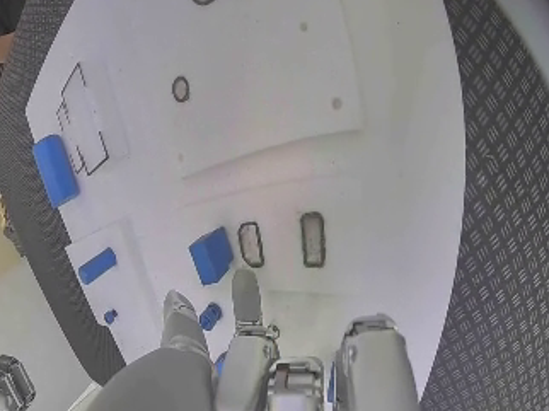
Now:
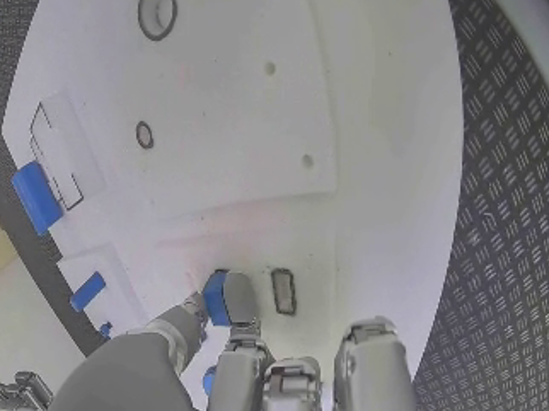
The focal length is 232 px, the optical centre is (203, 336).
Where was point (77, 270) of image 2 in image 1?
[86, 248]
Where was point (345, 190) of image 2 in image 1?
[370, 130]
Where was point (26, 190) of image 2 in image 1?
[46, 159]
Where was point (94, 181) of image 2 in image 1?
[120, 144]
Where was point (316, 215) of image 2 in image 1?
[344, 156]
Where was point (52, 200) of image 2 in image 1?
[70, 173]
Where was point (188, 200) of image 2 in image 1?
[219, 149]
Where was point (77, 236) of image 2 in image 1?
[91, 213]
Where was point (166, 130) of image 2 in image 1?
[203, 82]
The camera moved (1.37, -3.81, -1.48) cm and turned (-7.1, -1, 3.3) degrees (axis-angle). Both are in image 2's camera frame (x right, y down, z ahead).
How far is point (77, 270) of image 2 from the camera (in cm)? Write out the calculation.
Match in image 1: (86, 248)
Lens distortion: too large to triangulate
Depth by eye ≈ 24.9 cm
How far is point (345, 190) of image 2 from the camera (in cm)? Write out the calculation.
Match in image 1: (370, 130)
Lens distortion: too large to triangulate
Depth by eye ≈ 7.4 cm
